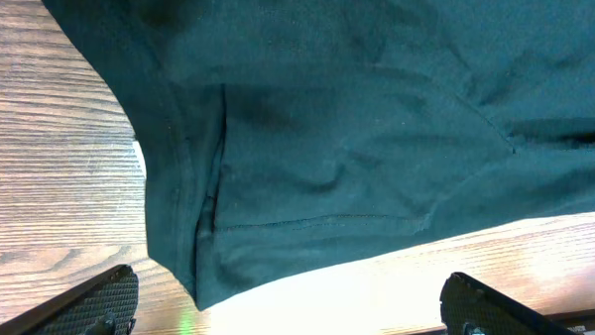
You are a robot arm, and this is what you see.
Query: Of the point at (407, 111) and the point at (25, 45), which lies nearer to the camera?
Result: point at (25, 45)
Query: How far into the scene is the point at (266, 97), counting from the camera in inches? Digits only.
Result: 6.3
Query: Determine whether the point at (513, 119) is located at a distance greater than 20 inches from the camera.
Result: no
Query: Distance, the point at (266, 97) to the point at (407, 111) in inches? Digits only.
Result: 3.0
Query: Given 20 inches, is the point at (550, 227) nearer the camera than that?
Result: yes
Query: Is the distance from the camera to the point at (535, 38) smaller than the distance from the camera to the point at (38, 284)?
Result: yes
